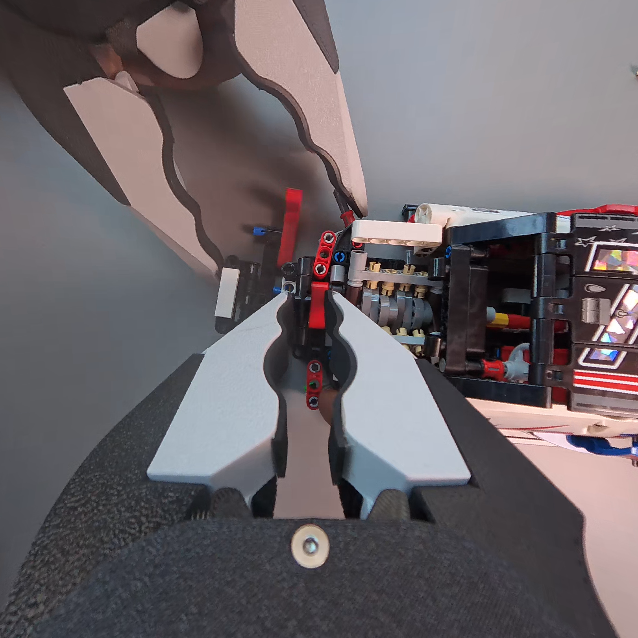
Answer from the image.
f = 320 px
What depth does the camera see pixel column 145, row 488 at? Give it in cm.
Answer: 6.0 centimetres
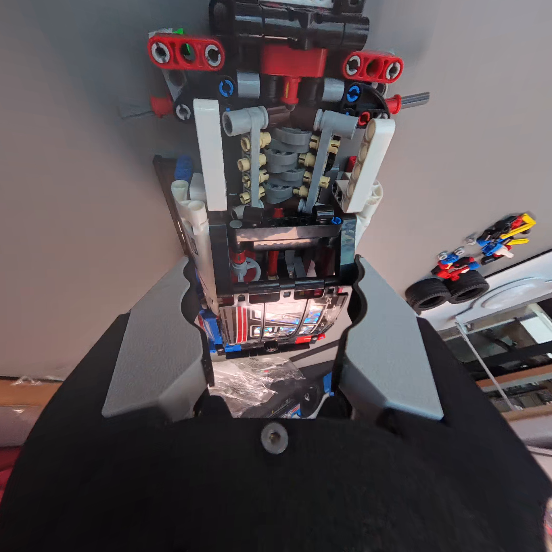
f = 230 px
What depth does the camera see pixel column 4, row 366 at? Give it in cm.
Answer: 28.5 centimetres
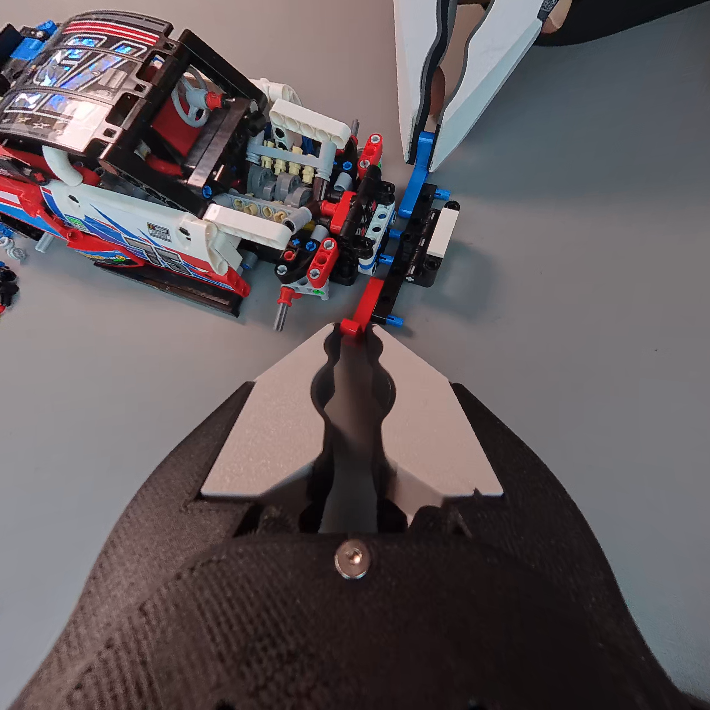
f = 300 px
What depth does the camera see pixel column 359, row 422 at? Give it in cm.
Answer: 14.6 centimetres
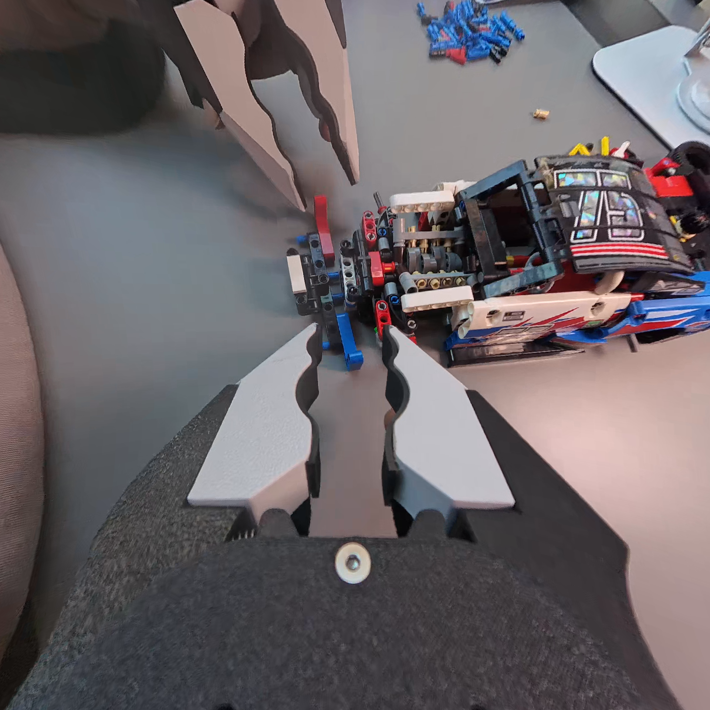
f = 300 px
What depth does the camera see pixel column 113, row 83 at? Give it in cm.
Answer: 22.4 centimetres
